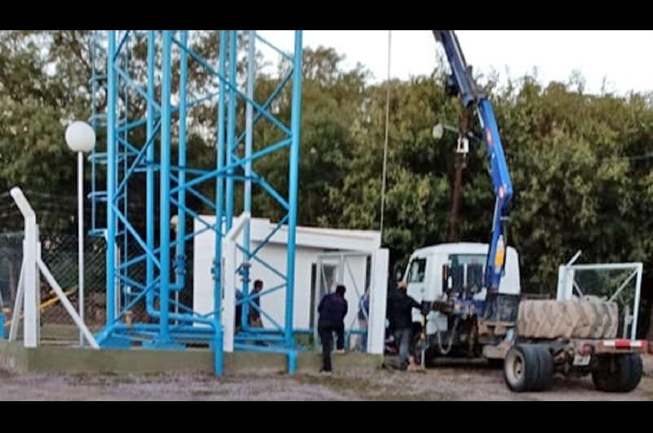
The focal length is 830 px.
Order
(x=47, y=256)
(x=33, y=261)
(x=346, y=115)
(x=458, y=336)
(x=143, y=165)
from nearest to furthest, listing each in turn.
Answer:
1. (x=33, y=261)
2. (x=143, y=165)
3. (x=458, y=336)
4. (x=47, y=256)
5. (x=346, y=115)

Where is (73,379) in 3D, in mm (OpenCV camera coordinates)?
(-3237, 2080, 10641)

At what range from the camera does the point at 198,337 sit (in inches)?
505

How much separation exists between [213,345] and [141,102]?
55.6ft

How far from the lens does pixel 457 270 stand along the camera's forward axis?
15.6 metres

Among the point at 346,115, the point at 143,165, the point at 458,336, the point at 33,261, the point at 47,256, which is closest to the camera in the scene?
the point at 33,261

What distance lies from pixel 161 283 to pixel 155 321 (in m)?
2.86

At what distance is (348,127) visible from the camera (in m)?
27.9

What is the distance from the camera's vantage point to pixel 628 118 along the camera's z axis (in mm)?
24109

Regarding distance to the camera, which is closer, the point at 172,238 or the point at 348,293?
the point at 348,293

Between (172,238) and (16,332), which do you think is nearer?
(16,332)

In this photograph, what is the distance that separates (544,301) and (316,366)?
3.67 meters

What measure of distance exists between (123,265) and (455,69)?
745 centimetres

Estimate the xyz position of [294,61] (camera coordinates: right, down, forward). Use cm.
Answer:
(-50, -240, 1291)

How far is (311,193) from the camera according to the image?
28.0 m

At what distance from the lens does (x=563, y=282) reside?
15.1 m

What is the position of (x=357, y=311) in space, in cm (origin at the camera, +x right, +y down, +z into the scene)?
(56, 175, 1532)

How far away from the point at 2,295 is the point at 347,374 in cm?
738

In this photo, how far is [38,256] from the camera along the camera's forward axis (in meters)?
11.0

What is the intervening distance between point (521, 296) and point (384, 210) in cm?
919

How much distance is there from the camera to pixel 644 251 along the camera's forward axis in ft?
74.5

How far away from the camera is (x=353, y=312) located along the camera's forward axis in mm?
15703

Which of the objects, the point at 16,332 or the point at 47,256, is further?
the point at 47,256
